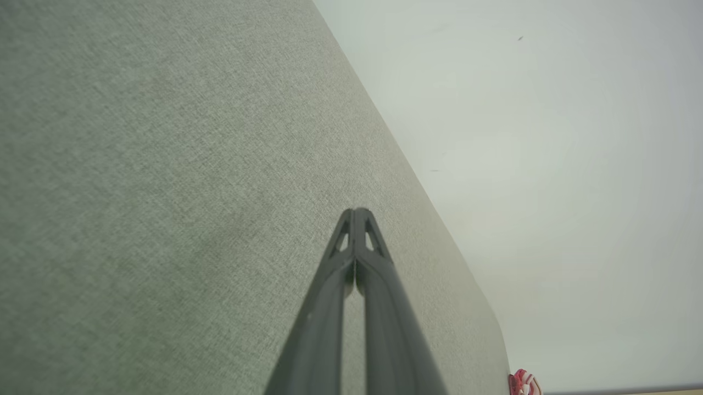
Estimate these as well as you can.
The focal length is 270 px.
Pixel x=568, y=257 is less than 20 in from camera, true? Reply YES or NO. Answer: NO
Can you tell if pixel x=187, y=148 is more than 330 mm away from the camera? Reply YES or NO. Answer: NO
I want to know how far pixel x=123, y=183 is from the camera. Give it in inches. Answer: 4.6 in
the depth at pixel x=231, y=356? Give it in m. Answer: 0.135 m
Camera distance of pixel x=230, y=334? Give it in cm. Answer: 13.8 cm
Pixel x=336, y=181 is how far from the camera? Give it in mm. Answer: 255 mm
